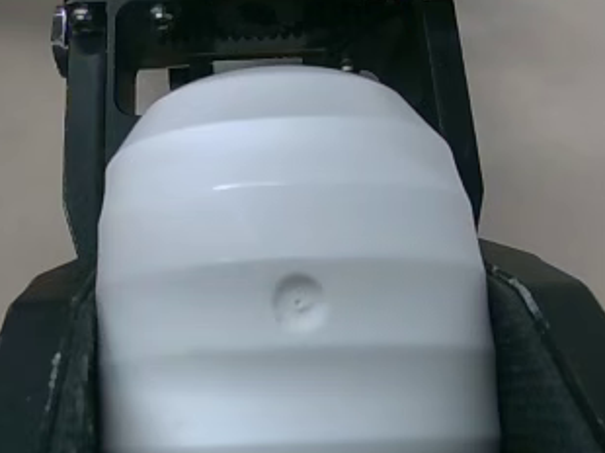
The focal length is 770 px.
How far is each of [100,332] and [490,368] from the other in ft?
0.131

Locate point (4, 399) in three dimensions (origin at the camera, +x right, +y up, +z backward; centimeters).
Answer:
(-2.6, -1.5, -6.4)

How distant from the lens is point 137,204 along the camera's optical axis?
7.9 centimetres

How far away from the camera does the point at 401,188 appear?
0.079 m

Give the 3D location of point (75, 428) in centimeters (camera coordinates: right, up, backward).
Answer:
(-2.0, -1.8, -6.7)

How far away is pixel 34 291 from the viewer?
7.8cm

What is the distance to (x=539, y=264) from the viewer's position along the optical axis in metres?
0.086

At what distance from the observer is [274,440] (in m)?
0.070

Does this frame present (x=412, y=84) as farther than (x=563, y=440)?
Yes

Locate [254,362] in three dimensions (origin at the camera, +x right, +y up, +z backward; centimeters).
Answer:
(-0.5, -1.2, -7.1)

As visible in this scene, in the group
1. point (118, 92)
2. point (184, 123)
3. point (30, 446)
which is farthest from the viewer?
point (118, 92)

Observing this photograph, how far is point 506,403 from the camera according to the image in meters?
0.079

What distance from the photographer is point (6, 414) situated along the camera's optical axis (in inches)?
2.46

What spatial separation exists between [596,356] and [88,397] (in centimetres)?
4.7

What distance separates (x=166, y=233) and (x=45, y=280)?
0.055 ft

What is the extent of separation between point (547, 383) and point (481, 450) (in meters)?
0.011

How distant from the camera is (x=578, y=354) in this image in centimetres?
7.1

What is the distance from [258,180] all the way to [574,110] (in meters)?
0.158

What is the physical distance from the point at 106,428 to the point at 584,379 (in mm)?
45

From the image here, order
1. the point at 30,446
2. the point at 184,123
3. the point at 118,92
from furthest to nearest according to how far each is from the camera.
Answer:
the point at 118,92 > the point at 184,123 > the point at 30,446

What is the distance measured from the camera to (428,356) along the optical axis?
0.075 metres

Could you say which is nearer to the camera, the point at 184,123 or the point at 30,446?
the point at 30,446

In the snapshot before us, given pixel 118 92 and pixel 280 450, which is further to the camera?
pixel 118 92
